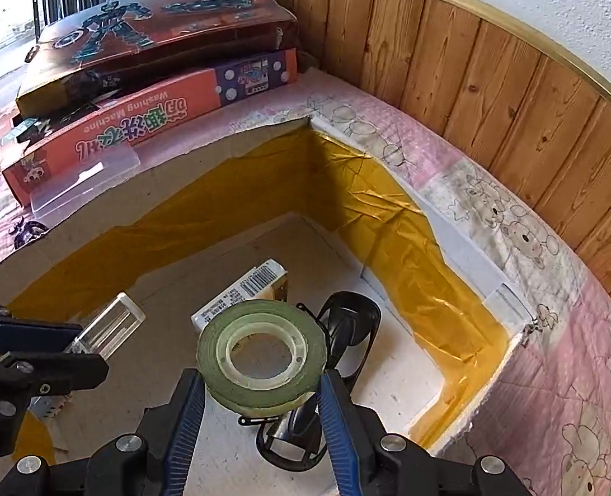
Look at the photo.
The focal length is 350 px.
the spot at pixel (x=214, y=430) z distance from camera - 21.6 cm
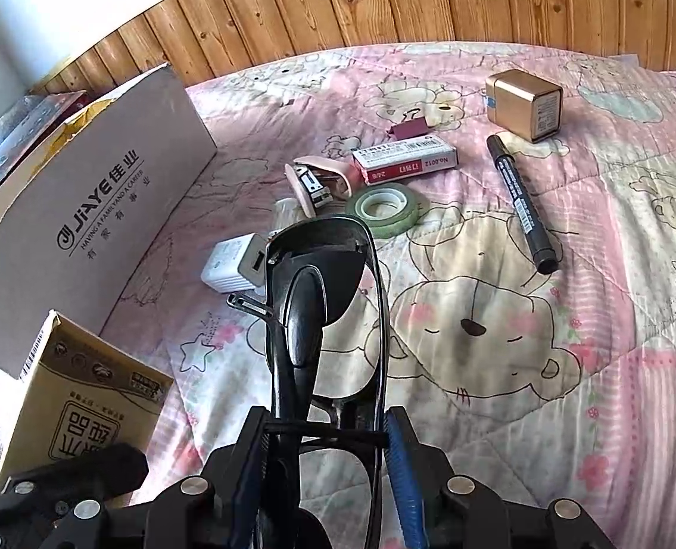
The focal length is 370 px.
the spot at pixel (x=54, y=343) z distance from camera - 9.0 cm
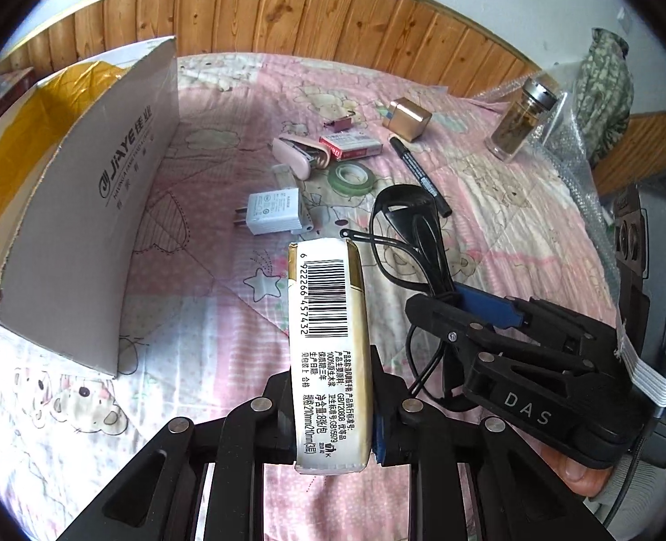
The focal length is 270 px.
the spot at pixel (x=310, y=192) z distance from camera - 25.3 cm
